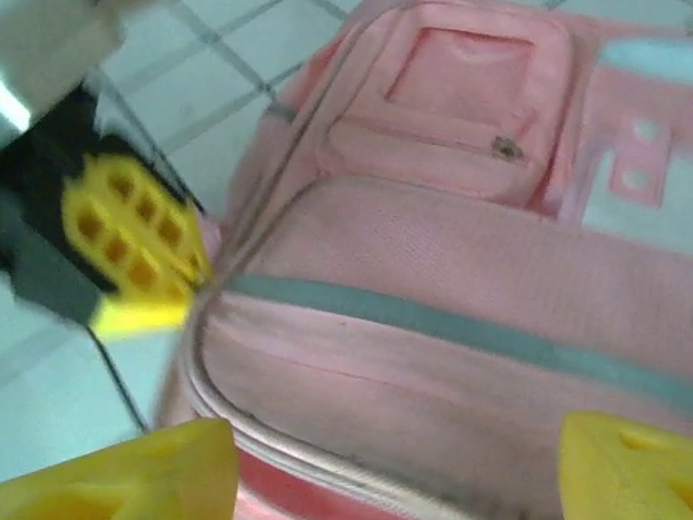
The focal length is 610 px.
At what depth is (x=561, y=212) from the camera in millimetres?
271

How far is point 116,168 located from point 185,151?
0.860 feet

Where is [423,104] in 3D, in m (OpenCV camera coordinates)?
(0.041, -0.084, 0.322)

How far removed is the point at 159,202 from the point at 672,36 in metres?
0.295

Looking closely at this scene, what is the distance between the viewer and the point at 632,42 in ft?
1.084

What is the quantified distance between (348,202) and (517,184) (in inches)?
3.21

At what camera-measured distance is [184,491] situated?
0.077 metres

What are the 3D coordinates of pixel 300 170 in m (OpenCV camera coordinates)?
(-0.023, -0.045, 0.304)

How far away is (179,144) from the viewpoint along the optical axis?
0.477 metres

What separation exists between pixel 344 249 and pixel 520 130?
118mm

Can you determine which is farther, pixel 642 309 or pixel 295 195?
pixel 295 195

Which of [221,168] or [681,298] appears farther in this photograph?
[221,168]

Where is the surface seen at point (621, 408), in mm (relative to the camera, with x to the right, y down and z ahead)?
(91, 49, 200)

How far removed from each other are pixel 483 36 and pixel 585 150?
0.107 meters

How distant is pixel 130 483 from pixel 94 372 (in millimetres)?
331

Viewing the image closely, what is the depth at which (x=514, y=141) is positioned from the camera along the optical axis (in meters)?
0.300

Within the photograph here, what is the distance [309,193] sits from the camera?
28.3cm

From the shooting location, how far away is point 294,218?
27.3cm

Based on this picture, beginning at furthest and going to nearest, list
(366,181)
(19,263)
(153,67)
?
1. (153,67)
2. (366,181)
3. (19,263)

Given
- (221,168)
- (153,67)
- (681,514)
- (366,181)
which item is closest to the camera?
(681,514)

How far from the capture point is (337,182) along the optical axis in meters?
0.287

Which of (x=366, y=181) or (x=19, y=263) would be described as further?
(x=366, y=181)

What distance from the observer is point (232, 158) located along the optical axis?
457 mm
